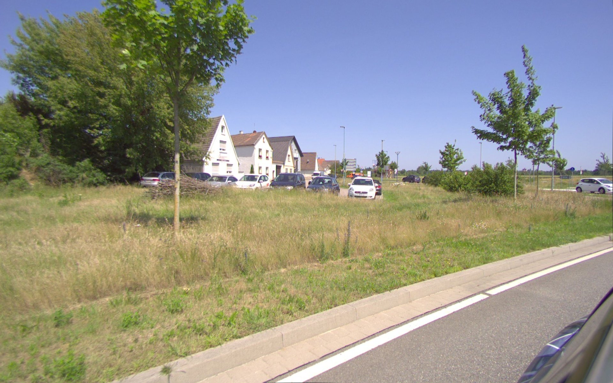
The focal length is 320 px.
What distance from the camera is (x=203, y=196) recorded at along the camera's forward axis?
507 inches

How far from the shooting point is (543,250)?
6745 mm

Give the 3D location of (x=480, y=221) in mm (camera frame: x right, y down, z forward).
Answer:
(5491, 1005, 9778)

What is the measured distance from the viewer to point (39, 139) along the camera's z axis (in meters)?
23.7

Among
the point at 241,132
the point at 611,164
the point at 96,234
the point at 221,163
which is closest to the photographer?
the point at 96,234

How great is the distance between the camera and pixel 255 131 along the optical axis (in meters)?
53.0

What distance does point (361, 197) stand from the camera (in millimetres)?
16401

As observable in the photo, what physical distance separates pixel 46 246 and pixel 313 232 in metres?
4.41

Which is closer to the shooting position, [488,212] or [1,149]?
[488,212]

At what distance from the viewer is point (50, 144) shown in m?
22.1

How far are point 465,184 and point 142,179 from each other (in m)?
25.4

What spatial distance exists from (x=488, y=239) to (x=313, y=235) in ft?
14.5

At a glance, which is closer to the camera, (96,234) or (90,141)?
(96,234)

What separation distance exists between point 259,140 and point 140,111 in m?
25.9

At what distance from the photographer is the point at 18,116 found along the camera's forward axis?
22.6m

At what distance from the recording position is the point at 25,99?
2335cm

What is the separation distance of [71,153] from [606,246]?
27651 millimetres

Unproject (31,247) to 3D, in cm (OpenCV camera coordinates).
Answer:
(-405, 86, 473)

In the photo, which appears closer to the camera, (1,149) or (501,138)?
(501,138)

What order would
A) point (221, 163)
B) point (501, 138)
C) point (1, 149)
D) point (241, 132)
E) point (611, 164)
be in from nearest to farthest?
point (501, 138)
point (1, 149)
point (221, 163)
point (241, 132)
point (611, 164)

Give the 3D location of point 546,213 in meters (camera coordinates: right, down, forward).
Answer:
(8.92, 0.91, 11.59)

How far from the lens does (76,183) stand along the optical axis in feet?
66.4

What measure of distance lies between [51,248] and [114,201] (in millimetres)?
8347
